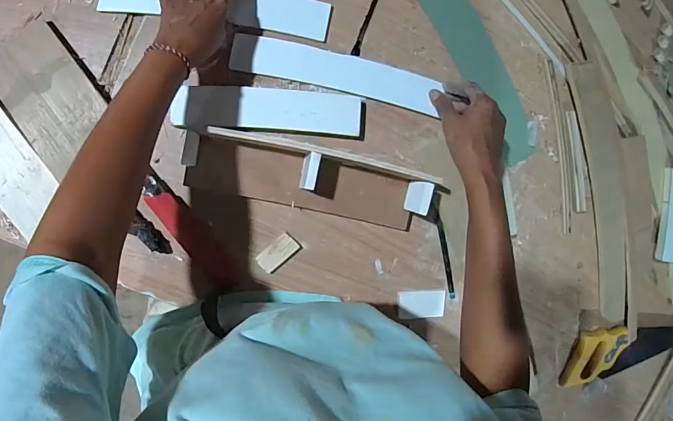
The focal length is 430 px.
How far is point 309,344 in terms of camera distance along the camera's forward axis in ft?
1.000

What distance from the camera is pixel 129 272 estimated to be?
0.449 metres

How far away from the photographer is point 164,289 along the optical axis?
45.5cm

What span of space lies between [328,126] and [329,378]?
27.1 centimetres

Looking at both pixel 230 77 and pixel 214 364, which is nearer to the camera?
pixel 214 364

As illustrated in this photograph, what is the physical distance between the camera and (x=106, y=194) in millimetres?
269

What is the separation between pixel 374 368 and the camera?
300mm

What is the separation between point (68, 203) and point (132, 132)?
7.5cm

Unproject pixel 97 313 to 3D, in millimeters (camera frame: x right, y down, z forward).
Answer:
(-144, 59, 224)

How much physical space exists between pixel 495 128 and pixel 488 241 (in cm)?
11.2

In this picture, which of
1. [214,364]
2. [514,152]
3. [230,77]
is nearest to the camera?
[214,364]

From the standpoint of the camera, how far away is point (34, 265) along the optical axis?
0.705 feet

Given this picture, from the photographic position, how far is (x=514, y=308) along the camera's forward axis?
36.4 centimetres

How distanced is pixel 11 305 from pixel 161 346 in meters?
0.220

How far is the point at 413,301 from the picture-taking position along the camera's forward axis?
1.675 feet

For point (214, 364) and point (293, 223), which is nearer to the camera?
point (214, 364)

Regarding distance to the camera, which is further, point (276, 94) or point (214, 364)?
point (276, 94)

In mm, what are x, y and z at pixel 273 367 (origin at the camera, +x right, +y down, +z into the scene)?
(-39, 100, 258)

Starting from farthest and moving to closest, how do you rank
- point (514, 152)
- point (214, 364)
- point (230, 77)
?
point (514, 152), point (230, 77), point (214, 364)

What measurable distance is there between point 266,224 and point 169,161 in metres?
0.131

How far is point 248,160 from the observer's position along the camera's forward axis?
17.50 inches

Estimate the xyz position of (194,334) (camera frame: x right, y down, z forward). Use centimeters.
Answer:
(-14.5, 12.6, 40.9)

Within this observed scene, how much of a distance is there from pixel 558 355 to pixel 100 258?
64.0 cm
